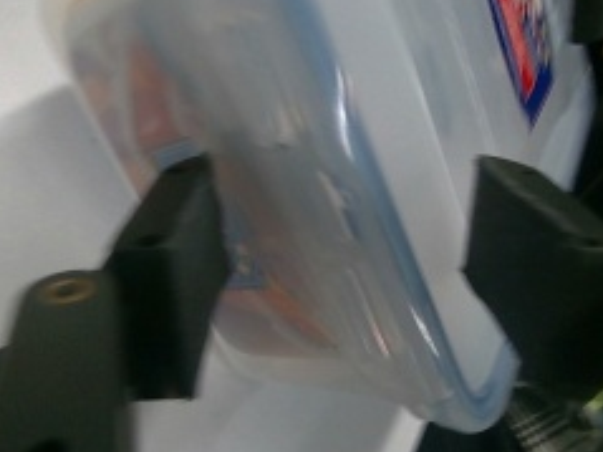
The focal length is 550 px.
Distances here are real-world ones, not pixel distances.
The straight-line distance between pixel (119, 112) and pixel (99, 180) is 29 mm.
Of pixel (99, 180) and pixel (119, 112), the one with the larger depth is pixel (99, 180).
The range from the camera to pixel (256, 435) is 145 mm.
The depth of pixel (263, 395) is 150 mm.
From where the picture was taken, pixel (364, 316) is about 122 mm away.
